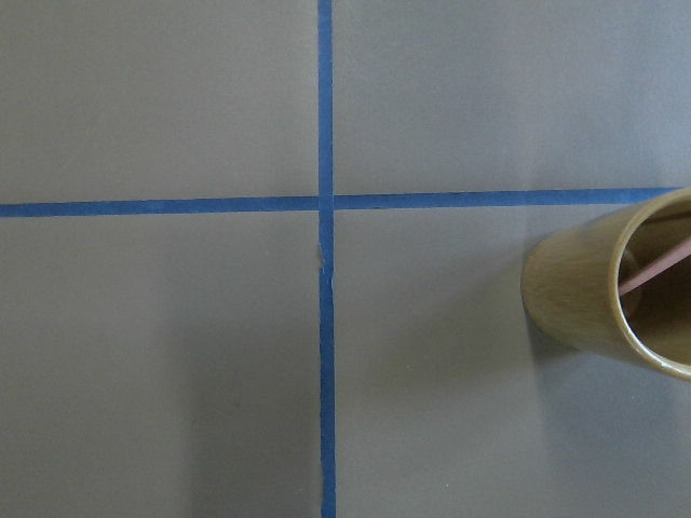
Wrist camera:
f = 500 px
What's the z-distance of point (x=443, y=435) from the camera?
A: 50.9 centimetres
B: 33.7 centimetres
C: 76.9 centimetres
=> B: 33.7 centimetres
Tell me the distance from the viewpoint to point (x=108, y=159).
A: 35.8 centimetres
B: 14.3 centimetres
C: 22.6 centimetres
=> A: 35.8 centimetres
Camera distance of point (x=513, y=230)?
A: 34.1 centimetres
B: 18.7 centimetres
C: 113.4 centimetres
D: 62.1 centimetres
=> A: 34.1 centimetres
Point (x=475, y=490) — depth?
A: 33.4 centimetres
B: 19.4 centimetres
=> A: 33.4 centimetres
Measure point (x=475, y=490) to point (x=547, y=182), straight line.
A: 7.4 centimetres
B: 12.6 centimetres
C: 21.4 centimetres
=> C: 21.4 centimetres
